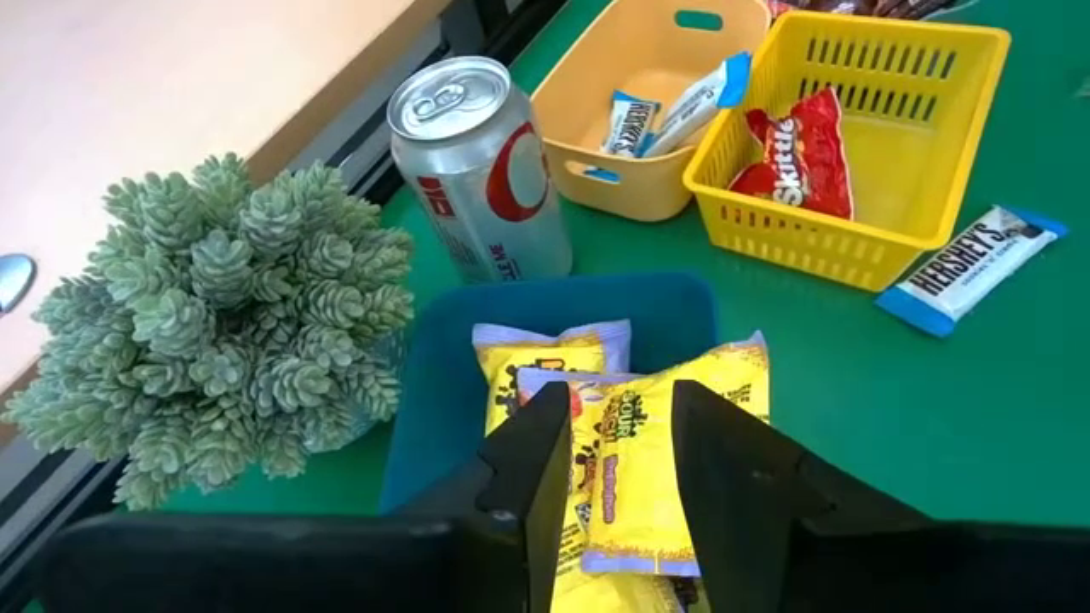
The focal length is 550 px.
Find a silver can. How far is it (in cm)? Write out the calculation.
Location: (481, 171)
Opposite edges: (415, 193), (543, 156)
Size in the image = sqrt((543 - 415)^2 + (193 - 156)^2) = 133 px
Actual size ≈ 5.8 cm
Distance = focal length * actual size / size in the image = 550 * 5.8 / 133 = 24.0 cm
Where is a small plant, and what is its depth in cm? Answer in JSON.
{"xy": [223, 324], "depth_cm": 20.2}
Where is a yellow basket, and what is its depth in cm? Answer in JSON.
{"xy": [852, 154], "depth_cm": 32.2}
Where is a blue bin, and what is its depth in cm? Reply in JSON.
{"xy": [562, 324], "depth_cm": 25.5}
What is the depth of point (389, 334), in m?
0.232
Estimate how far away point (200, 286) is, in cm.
19.0
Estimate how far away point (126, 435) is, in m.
0.194
